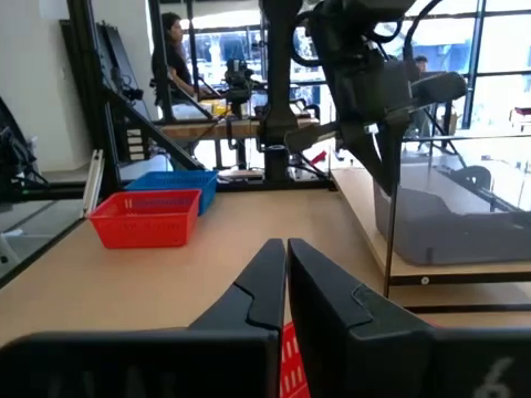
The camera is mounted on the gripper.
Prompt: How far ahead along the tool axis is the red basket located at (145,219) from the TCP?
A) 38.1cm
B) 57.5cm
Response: A

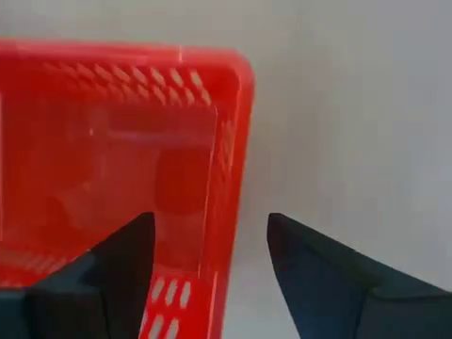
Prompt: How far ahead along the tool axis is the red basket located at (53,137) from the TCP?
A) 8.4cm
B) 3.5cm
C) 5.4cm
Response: C

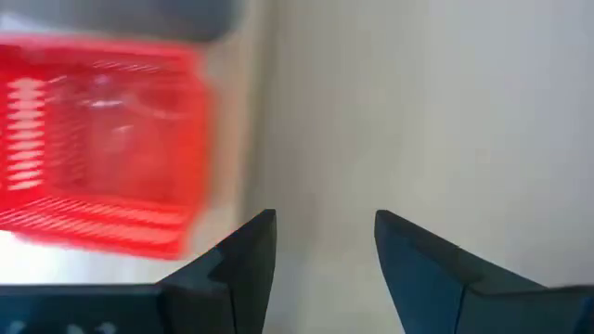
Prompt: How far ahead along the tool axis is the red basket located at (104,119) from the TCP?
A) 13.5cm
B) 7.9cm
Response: A

